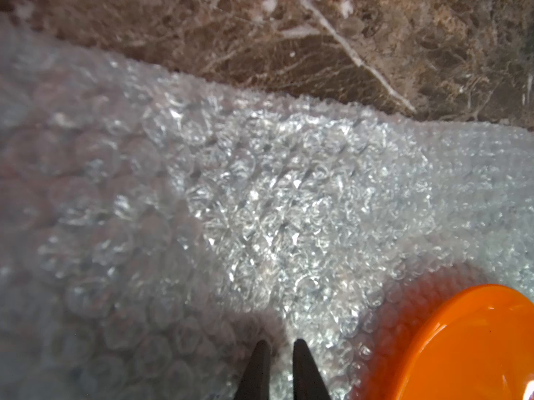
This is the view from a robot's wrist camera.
Imagine arms parked at each side of the frame. Which arm, left or right, would need to stretch more to reach the orange plate at (479,385)?
=> left
To slide the orange plate at (479,385) away from the centre of the photo, which side of it should I push, right or left?
=> left
